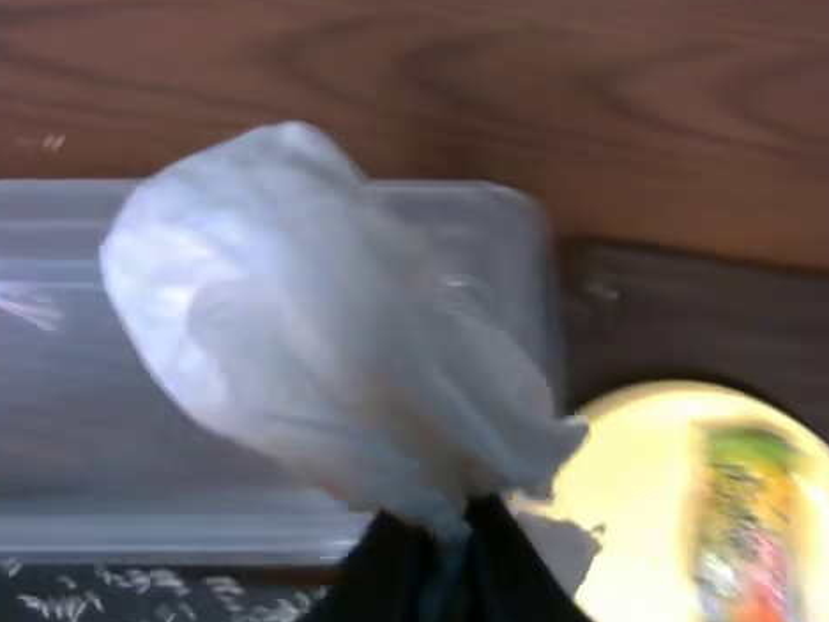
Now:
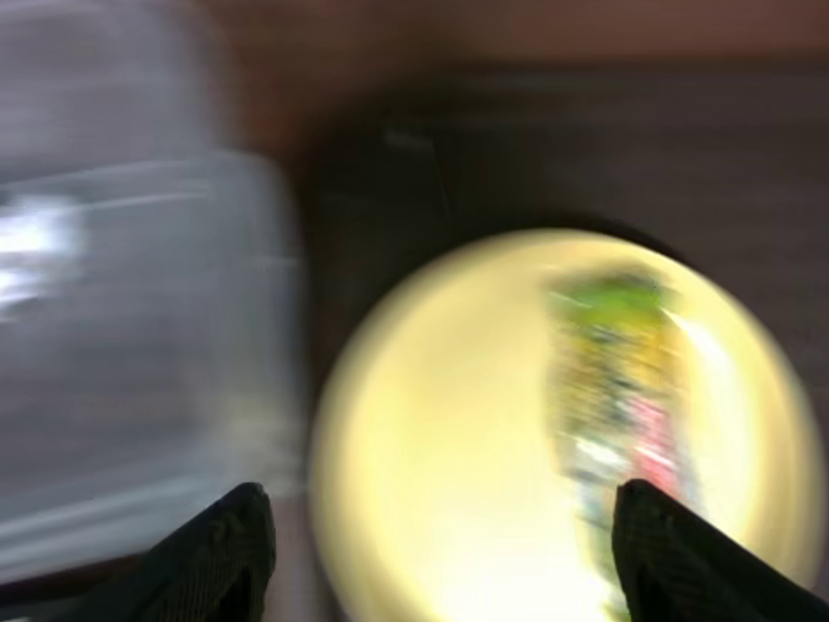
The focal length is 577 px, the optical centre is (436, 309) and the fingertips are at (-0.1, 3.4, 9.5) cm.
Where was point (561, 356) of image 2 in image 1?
[699, 483]
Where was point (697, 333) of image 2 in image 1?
[815, 489]
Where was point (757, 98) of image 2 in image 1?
out of view
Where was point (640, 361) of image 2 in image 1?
[763, 500]
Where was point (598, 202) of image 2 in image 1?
[736, 366]
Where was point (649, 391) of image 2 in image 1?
[768, 527]
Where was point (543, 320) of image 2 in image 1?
[689, 452]
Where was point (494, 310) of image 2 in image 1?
[652, 437]
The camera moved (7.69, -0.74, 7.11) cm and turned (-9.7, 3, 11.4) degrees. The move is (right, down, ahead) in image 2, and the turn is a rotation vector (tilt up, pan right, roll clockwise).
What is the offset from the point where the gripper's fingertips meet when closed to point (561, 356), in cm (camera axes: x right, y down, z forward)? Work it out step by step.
Same point in image 1: (699, 483)
Lens distortion: small
With the camera's turn undone = (699, 483) rotated by (9.7, -3, -11.4) degrees = (675, 330)
Parallax in x = 675 - 561 = 114 px
Pixels from centre = 675 - 436 = 239 px
Depth = (focal length · move right - pixels from centre · move ahead) / parallax = (577 · 7.69 - 239 · 7.11) / 114 = (4437.13 - 1699.29) / 114 = 2737.84 / 114 = 24.0 cm
Right of the camera = (x - centre x) · depth / focal length = (561 - 436) · 24.0 / 577 = 5.2 cm
Down from the camera = (y - centre y) · depth / focal length = (356 - 309) · 24.0 / 577 = 2.0 cm
Offset = (right, down, depth) - fingertips = (5.2, 2.0, 24.0) - (-0.1, 3.4, 9.5) = (5.3, -1.4, 14.5) cm
Between the fingers? no
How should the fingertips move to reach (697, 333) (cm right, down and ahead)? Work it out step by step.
Same point in image 1: (815, 489)
Lens distortion: small
With the camera's turn undone = (815, 489) rotated by (9.7, -3, -11.4) degrees = (781, 313)
Parallax in x = 781 - 697 = 84 px
Pixels from centre = 781 - 436 = 345 px
Depth = (focal length · move right - pixels from centre · move ahead) / parallax = (577 · 7.69 - 345 · 7.11) / 84 = (4437.13 - 2452.95) / 84 = 1984.18 / 84 = 23.6 cm
Right of the camera = (x - centre x) · depth / focal length = (697 - 436) · 23.6 / 577 = 10.7 cm
Down from the camera = (y - centre y) · depth / focal length = (333 - 309) · 23.6 / 577 = 1.0 cm
Offset = (right, down, depth) - fingertips = (10.7, 1.0, 23.6) - (-0.1, 3.4, 9.5) = (10.8, -2.4, 14.1) cm
Between the fingers? no
